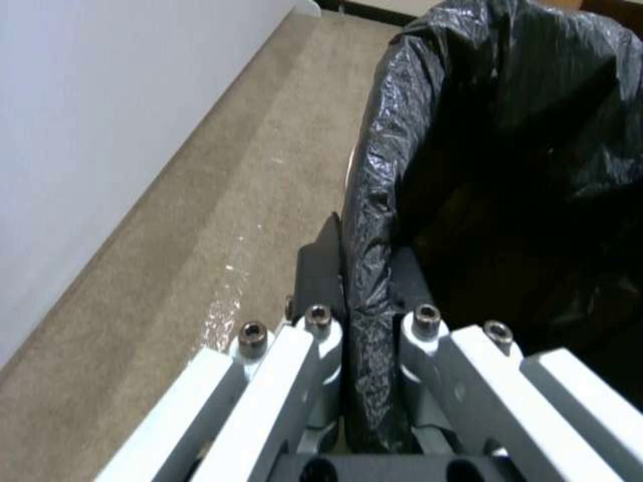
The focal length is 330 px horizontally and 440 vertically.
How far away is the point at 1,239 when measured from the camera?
39.8 cm

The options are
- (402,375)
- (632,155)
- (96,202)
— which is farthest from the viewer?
(96,202)

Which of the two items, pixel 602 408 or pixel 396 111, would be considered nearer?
pixel 602 408

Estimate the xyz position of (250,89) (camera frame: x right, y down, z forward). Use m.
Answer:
(-0.222, -0.357, 1.023)

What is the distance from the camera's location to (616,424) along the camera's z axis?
6.2cm

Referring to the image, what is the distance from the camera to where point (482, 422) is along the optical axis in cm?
6.9

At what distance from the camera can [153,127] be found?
2.146ft

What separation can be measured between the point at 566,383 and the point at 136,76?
0.691 m

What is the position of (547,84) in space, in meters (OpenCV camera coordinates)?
(0.099, -0.052, 0.141)

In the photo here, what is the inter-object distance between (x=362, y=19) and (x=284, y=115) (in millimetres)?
897

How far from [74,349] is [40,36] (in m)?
0.319

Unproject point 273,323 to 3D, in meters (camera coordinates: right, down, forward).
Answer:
(-0.079, 0.103, 0.543)

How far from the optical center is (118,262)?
22.51 inches

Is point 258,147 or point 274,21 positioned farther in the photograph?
point 274,21

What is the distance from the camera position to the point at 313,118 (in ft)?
3.164

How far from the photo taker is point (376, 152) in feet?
0.354

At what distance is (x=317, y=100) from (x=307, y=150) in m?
0.239

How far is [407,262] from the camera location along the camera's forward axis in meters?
0.113

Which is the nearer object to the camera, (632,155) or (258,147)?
(632,155)

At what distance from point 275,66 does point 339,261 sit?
45.10 inches

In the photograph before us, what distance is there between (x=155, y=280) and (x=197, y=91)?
0.409 m

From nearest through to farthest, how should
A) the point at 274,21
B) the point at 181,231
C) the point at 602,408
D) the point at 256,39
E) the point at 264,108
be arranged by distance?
the point at 602,408
the point at 181,231
the point at 264,108
the point at 256,39
the point at 274,21

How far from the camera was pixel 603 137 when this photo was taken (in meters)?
0.150
